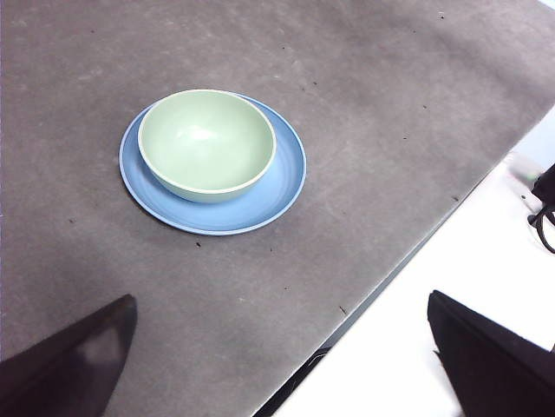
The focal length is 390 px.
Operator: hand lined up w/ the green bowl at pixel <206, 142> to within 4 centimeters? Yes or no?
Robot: No.
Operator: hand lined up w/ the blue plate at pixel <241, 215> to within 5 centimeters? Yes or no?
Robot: No.
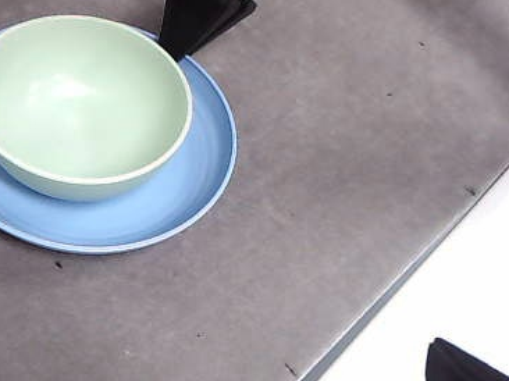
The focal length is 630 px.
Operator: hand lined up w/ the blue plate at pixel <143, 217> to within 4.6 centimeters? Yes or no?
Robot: No.
